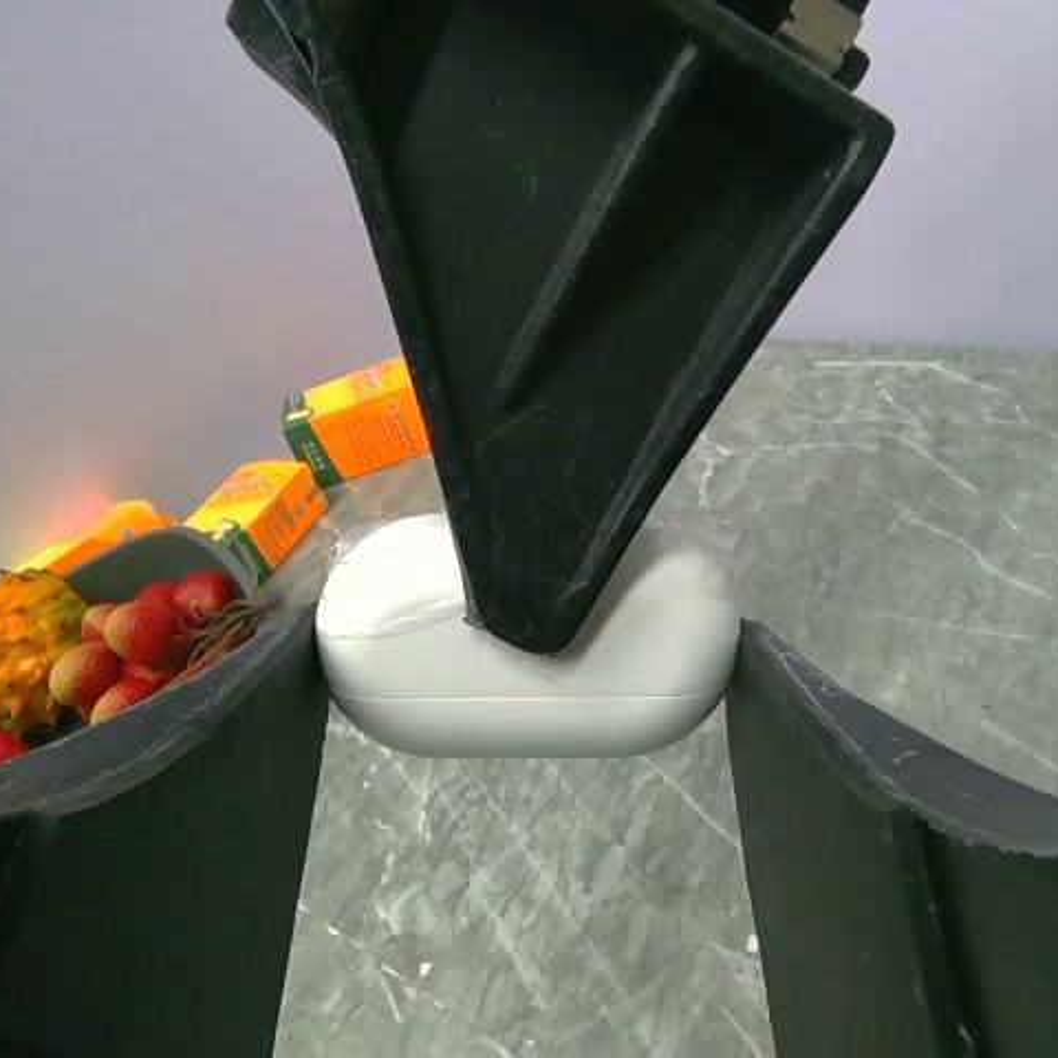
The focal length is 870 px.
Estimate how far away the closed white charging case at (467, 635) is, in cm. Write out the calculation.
Actual size ≈ 6.4 cm
Edge pixels: (318, 635), (739, 635)
Size in the image = 739 - 318 = 421 px
Distance from the camera = focal length · actual size / size in the image = 870 · 6.4 / 421 = 13.2 cm
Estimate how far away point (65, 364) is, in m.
0.673
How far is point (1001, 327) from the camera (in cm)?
70.0
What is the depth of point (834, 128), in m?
0.095
